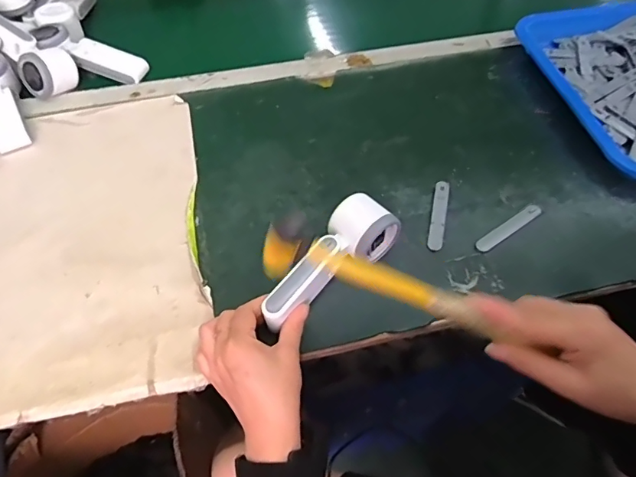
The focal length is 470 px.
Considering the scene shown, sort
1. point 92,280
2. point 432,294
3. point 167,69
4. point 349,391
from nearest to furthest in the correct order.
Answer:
1. point 432,294
2. point 92,280
3. point 349,391
4. point 167,69

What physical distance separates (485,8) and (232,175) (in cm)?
89.4

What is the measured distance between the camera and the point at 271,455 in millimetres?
366

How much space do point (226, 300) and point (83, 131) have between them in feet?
1.082

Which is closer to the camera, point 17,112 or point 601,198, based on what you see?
point 601,198

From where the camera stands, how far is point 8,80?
636 millimetres

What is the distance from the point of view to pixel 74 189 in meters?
0.551

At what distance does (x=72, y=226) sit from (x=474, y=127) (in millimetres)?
505

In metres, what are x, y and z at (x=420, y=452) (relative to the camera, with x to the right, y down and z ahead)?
(0.181, 0.379, 0.843)

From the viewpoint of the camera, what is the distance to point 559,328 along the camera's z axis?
1.074ft

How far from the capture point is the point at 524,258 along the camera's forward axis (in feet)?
1.745

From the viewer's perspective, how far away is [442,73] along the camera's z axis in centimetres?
67.5

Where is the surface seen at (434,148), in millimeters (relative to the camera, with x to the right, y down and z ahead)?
(145, -112, 595)

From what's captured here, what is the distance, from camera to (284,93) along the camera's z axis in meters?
0.662

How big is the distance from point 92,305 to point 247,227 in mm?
174

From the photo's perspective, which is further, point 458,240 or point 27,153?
point 27,153

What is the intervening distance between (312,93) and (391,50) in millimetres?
148

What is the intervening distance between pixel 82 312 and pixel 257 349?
0.196 metres

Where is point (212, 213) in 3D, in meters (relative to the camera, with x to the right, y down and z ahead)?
(-0.120, -0.029, 0.532)

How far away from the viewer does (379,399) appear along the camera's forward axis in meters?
0.831

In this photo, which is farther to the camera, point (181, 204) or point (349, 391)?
point (349, 391)

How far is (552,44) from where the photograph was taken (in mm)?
718

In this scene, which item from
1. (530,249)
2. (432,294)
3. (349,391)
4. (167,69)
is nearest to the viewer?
(432,294)
